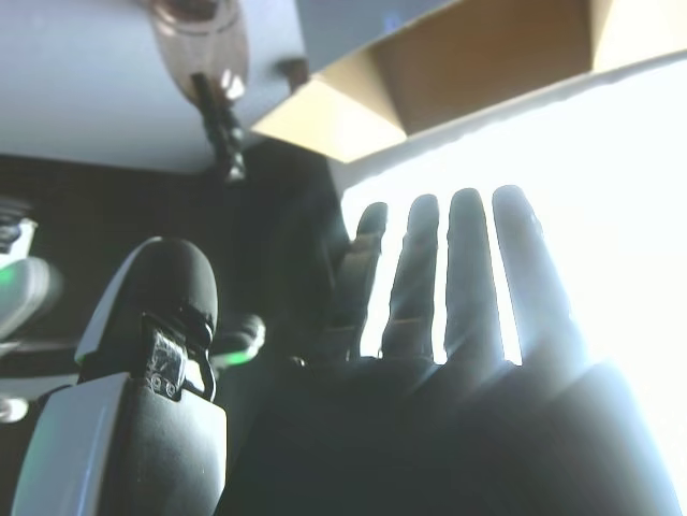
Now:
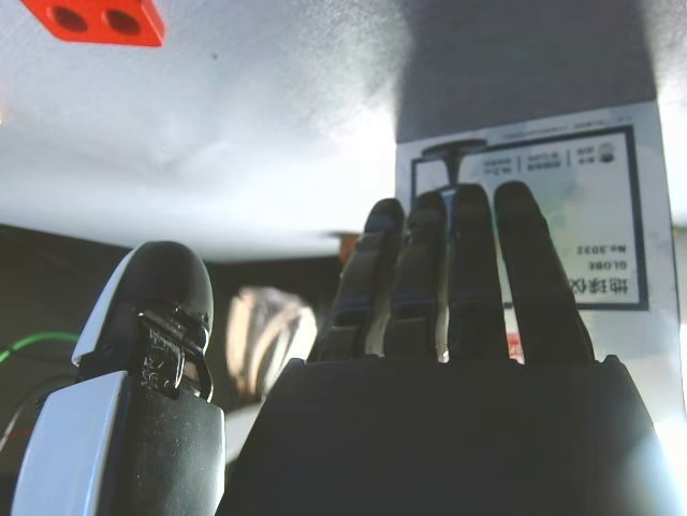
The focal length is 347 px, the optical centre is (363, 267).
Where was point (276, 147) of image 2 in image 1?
out of view
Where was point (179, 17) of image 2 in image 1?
out of view
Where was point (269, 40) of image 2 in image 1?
out of view
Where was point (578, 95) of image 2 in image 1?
out of view
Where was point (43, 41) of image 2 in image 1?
out of view
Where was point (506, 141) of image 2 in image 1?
out of view
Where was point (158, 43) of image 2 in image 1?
out of view
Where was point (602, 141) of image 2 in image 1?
out of view
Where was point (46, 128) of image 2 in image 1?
out of view
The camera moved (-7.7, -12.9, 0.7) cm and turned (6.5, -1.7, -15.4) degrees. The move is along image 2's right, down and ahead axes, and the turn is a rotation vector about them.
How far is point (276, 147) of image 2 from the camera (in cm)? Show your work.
Match in image 1: out of view, so can't triangulate
Depth ≈ 21.0 cm
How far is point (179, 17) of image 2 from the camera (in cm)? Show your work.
Match in image 1: out of view, so can't triangulate
Depth ≈ 12.0 cm
